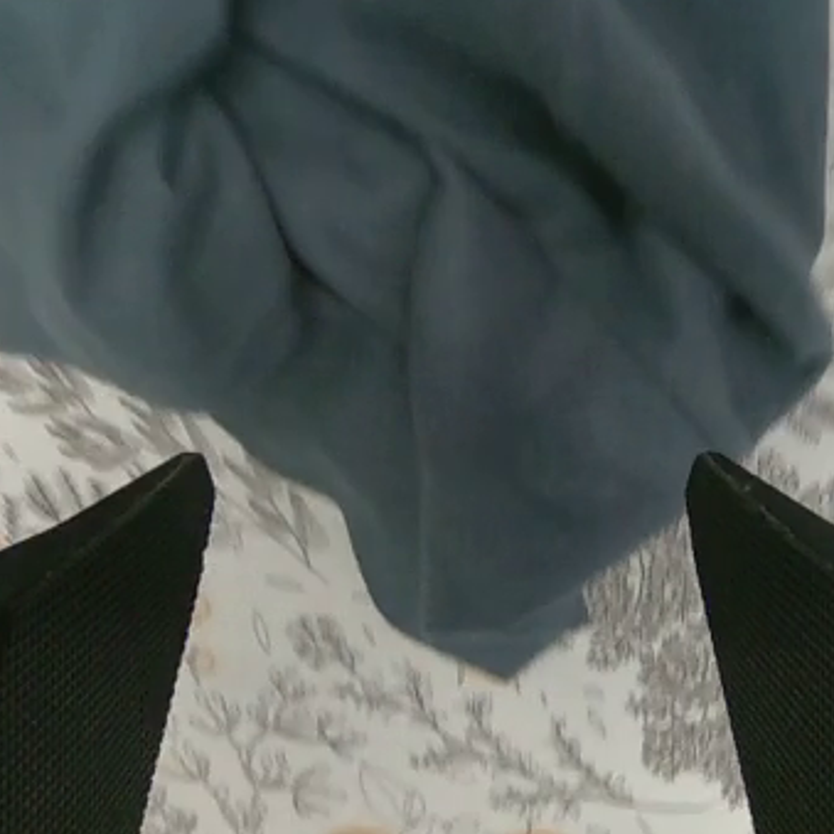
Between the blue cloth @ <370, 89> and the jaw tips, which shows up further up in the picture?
The blue cloth @ <370, 89>.
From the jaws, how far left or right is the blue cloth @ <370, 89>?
Left by 0.6 inches.
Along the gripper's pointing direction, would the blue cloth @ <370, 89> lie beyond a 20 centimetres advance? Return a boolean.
False
